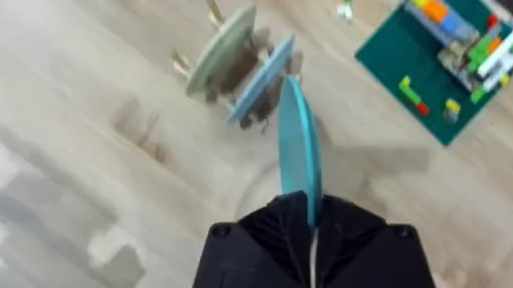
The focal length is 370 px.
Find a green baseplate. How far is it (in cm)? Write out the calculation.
Location: (398, 54)
Endpoints: (376, 30), (471, 118)
Size in the image = sqrt((471 - 376)^2 + (118 - 30)^2) = 129 px
Physical size ≈ 16.0 cm
Distance = focal length * physical size / size in the image = 370 * 16.0 / 129 = 45.9 cm
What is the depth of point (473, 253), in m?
0.465
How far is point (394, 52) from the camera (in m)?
0.453
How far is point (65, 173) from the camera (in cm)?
44.0
